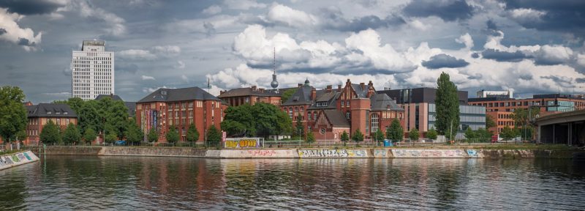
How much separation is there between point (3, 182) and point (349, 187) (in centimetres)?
4410

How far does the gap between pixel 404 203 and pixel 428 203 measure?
2.62 m

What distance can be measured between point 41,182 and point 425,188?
49.0m

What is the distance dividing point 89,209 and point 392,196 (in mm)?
30242

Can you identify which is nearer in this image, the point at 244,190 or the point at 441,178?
the point at 244,190

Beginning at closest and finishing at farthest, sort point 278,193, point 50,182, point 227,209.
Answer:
1. point 227,209
2. point 278,193
3. point 50,182

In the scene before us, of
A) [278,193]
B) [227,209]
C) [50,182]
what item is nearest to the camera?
[227,209]

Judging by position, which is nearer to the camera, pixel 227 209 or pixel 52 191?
pixel 227 209

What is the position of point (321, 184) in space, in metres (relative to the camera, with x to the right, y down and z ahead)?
(3.57, 9.81, 70.38)

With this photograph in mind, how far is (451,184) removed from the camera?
71.7 metres

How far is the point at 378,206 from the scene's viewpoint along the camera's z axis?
177 feet

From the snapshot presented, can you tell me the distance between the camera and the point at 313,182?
72.6 meters

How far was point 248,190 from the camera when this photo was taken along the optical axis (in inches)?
2562

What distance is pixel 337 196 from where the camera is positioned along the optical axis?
6019 cm

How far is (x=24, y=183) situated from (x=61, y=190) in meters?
9.35

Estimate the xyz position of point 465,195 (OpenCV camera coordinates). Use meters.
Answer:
(18.98, 9.83, 62.44)

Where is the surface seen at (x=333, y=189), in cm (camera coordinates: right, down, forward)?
(472, 973, 6612)

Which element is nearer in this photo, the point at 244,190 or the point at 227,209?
the point at 227,209

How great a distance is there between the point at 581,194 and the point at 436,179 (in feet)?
61.5

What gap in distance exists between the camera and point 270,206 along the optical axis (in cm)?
5416

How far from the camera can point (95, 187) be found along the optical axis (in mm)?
69250

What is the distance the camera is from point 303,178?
77.9 m

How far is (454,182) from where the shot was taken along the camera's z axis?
74750mm
